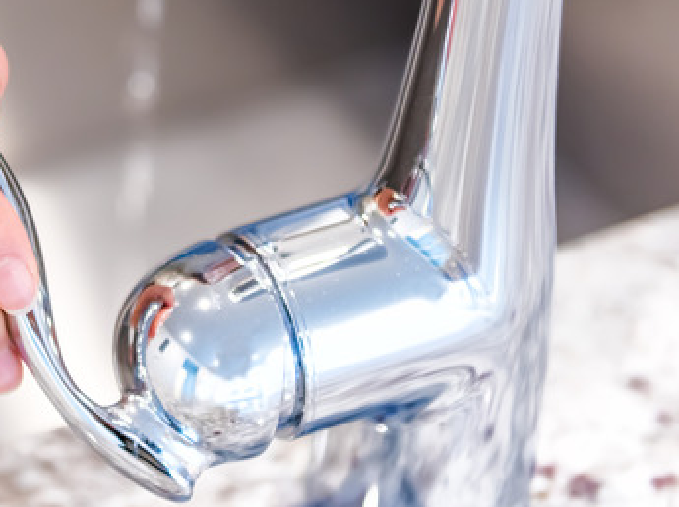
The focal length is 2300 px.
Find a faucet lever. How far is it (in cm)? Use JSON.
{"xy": [91, 421], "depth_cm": 47.9}
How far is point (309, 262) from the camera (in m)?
0.480
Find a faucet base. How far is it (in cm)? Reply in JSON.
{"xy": [422, 494], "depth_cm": 52.0}
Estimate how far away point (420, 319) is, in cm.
48.4
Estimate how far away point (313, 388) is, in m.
0.480
